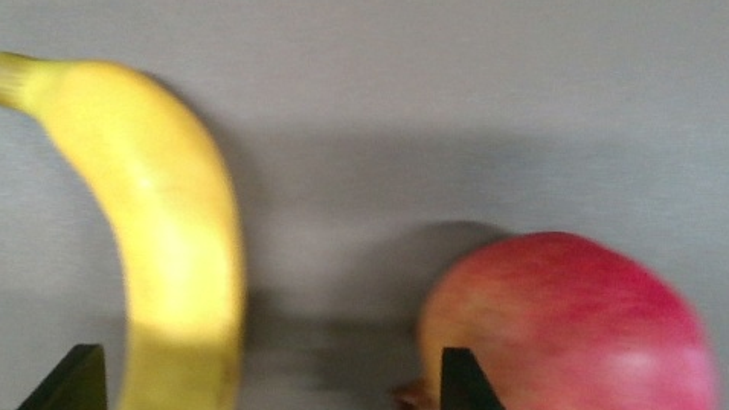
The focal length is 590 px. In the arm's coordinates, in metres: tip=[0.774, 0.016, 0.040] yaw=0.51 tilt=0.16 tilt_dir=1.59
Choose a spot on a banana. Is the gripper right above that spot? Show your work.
Banana: at (177, 244)
Spot straight below the gripper: (271, 342)
Error right in the picture ≈ -0.027 m
Error up in the picture ≈ 0.038 m
Picture right, in the arm's axes = (cos(yaw), sin(yaw)) = (cos(0.51), sin(0.51)) = (0.873, 0.488)
Picture up, in the arm's axes = (-sin(yaw), cos(yaw)) = (-0.488, 0.873)
Move = error right × picture right + error up × picture up = -0.027 × (0.873, 0.488) + 0.038 × (-0.488, 0.873) = (-0.042, 0.020) m
Goal = tip + move = (0.774, 0.016) + (-0.042, 0.020) = (0.732, 0.036) m
Length of the move = √((-0.042)² + 0.020²) = 0.047 m
Lined up (within 0.02 m)? 0.047 ≥ 0.02, so no
